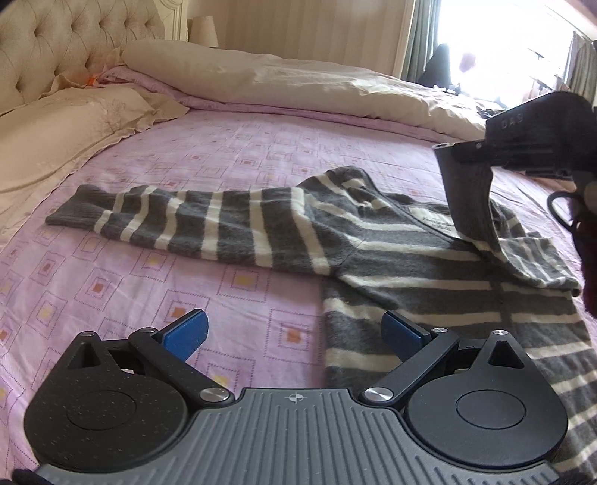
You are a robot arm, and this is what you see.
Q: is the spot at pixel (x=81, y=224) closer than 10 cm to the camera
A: Nope
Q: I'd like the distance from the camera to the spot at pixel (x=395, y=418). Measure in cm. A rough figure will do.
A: 5 cm
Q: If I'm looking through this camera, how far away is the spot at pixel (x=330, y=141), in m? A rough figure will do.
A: 0.52 m
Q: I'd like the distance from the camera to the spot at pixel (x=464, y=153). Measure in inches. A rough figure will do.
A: 7 in
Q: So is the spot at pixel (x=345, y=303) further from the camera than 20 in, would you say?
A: Nope
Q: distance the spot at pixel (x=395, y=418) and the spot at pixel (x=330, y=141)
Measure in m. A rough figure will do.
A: 0.54 m
